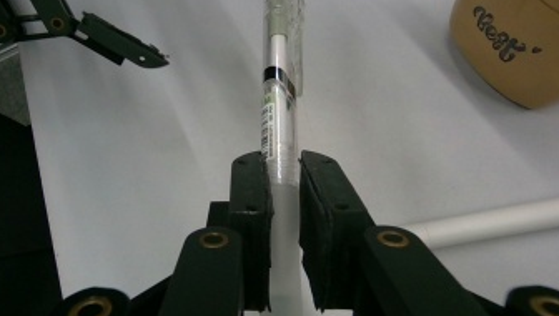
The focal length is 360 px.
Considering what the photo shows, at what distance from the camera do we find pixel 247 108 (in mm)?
217

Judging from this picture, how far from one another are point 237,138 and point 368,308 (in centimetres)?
15.1

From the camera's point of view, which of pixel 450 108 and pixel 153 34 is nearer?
pixel 450 108

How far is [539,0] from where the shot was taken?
0.509ft

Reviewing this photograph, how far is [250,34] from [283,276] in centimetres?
19.2

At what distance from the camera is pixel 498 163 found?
190mm

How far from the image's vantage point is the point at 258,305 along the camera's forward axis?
75 mm

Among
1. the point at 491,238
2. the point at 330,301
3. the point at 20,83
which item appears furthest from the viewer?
the point at 20,83

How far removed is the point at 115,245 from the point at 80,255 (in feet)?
0.067

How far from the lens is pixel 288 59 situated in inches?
4.61

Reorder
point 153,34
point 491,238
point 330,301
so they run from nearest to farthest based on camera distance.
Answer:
point 330,301 < point 491,238 < point 153,34

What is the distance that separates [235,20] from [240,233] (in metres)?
0.207

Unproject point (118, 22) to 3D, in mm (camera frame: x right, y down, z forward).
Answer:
(-119, -101, 259)

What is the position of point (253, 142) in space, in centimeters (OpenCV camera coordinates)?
(-1.5, -0.9, 20.8)

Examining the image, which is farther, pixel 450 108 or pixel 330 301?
pixel 450 108

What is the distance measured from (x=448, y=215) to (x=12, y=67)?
1.501 metres

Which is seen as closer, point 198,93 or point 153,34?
point 198,93

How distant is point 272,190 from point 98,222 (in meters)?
0.145

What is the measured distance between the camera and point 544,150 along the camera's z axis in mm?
191

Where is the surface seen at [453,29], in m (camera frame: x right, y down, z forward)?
(0.097, -0.073, 0.211)

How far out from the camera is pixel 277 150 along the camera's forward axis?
9.7cm

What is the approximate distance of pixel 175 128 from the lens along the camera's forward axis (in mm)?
216

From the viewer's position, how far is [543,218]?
0.552 ft
